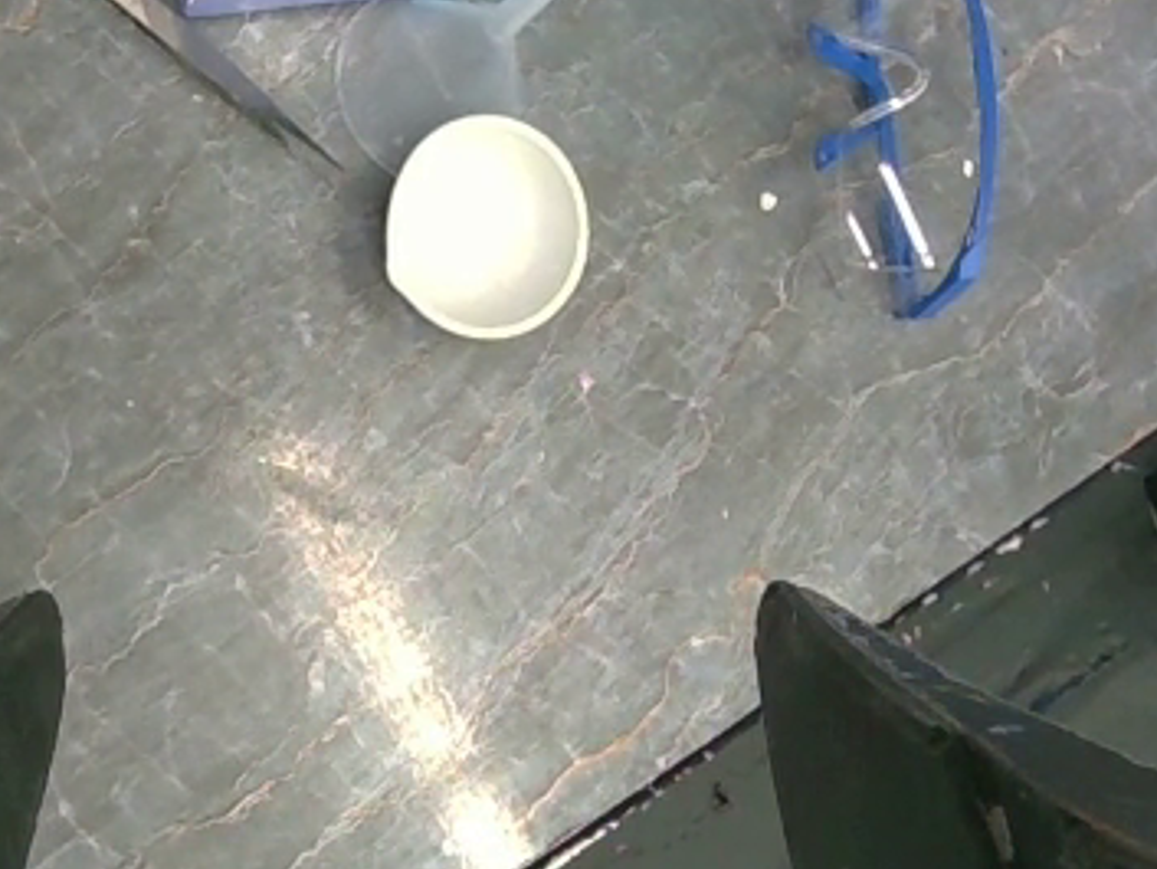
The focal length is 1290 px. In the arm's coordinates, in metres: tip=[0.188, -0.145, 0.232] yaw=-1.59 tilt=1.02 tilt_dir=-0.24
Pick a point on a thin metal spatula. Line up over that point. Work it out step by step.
Thin metal spatula: pixel (201, 57)
Going straight down, the gripper lands at: (138, 600)
Gap right in the image ≈ 0.014 m
Gap up in the image ≈ 0.157 m
Image right, in the arm's axes = (cos(yaw), sin(yaw)) = (cos(-1.59), sin(-1.59)) = (-0.019, -1.000)
Image up, in the arm's axes = (-sin(yaw), cos(yaw)) = (1.000, -0.019)
Move = gap right × image right + gap up × image up = 0.014 × (-0.019, -1.000) + 0.157 × (1.000, -0.019) = (0.157, -0.017) m
New position = tip + move = (0.188, -0.145) + (0.157, -0.017) = (0.345, -0.162) m
Distance to move = √(0.157² + (-0.017)²) = 0.158 m
Lined up to begin with (within 0.02 m)? 0.158 ≥ 0.02, so no
